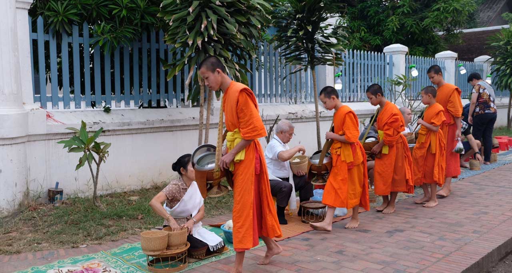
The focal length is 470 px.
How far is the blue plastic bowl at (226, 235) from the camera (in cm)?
460.5
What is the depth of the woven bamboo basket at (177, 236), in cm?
384.8
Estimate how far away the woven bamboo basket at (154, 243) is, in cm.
371.7
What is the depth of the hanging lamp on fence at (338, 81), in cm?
860.2
